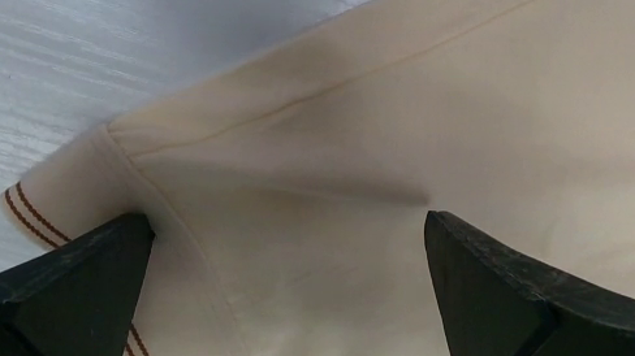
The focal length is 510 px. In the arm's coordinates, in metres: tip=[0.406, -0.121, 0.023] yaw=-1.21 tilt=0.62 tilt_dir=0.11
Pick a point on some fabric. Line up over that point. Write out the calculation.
Fabric: at (523, 92)
Where the gripper would land: (280, 206)
Gap right in the image ≈ 0.079 m
Gap up in the image ≈ 0.034 m
Image right, in the arm's axes = (cos(yaw), sin(yaw)) = (cos(-1.21), sin(-1.21)) = (0.353, -0.936)
Image up, in the arm's axes = (-sin(yaw), cos(yaw)) = (0.936, 0.353)
Move = gap right × image right + gap up × image up = 0.079 × (0.353, -0.936) + 0.034 × (0.936, 0.353) = (0.060, -0.062) m
Goal = tip + move = (0.406, -0.121) + (0.060, -0.062) = (0.466, -0.183) m
Length of the move = √(0.060² + (-0.062)²) = 0.086 m
Lined up already (within 0.02 m)? 0.086 ≥ 0.02, so no
